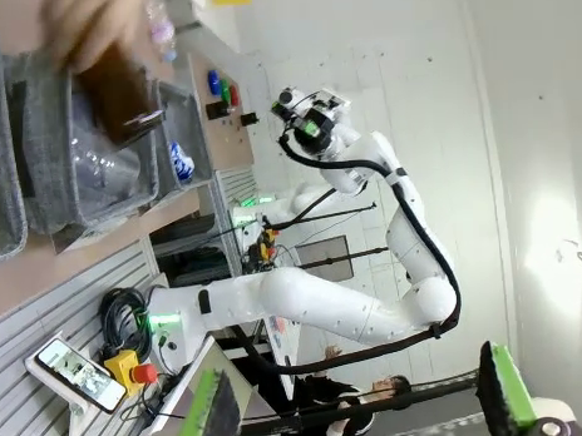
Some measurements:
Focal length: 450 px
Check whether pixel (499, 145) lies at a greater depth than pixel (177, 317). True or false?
true
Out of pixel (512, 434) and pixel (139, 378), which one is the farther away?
pixel (139, 378)
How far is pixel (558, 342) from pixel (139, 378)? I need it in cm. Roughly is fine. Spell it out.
three hundred twenty-seven centimetres
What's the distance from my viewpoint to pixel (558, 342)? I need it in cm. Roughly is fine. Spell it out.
two hundred ninety-eight centimetres
